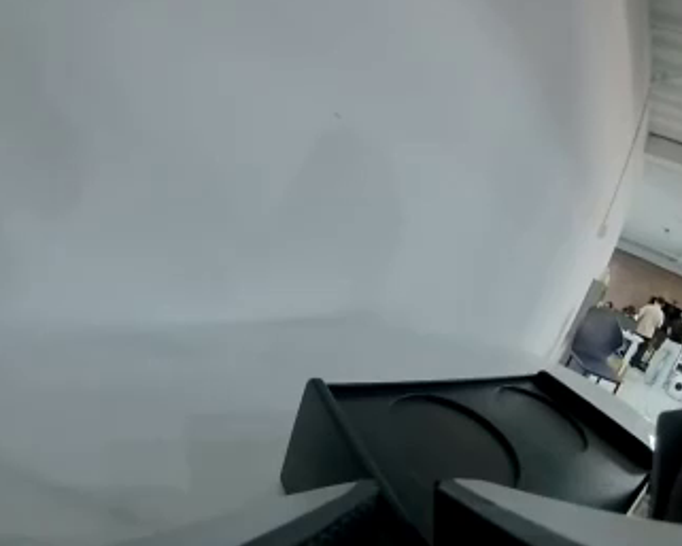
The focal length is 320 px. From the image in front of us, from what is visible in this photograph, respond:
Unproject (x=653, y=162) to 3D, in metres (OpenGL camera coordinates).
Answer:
(3.371, 1.435, -2.558)

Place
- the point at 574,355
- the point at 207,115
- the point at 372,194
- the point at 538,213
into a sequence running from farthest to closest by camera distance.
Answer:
the point at 574,355
the point at 538,213
the point at 372,194
the point at 207,115

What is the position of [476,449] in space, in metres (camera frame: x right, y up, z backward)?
(0.073, -0.097, -0.148)

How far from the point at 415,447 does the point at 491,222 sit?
2.149ft

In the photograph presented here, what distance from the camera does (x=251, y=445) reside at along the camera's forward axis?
0.793ft

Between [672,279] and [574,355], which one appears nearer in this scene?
[574,355]

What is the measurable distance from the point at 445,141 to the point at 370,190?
165 millimetres

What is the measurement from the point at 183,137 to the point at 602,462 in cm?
42.1

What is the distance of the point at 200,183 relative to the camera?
29.7 centimetres

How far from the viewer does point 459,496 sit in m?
0.077

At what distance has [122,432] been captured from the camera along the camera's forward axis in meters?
0.207

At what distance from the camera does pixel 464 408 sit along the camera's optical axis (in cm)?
18.0

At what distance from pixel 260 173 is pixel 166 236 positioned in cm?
10.8

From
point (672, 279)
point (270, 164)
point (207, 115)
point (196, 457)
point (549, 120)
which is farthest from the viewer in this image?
point (672, 279)

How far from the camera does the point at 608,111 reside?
1033mm

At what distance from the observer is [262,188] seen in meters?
0.336

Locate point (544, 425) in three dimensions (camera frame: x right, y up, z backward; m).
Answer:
(0.146, -0.109, -0.183)

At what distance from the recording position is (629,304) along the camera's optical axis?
4729 millimetres

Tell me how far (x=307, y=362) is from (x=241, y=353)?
0.077 meters

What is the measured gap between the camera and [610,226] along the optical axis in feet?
7.038

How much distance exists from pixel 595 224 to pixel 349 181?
2.016 meters

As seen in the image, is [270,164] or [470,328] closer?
[270,164]

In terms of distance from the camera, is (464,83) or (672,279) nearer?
(464,83)
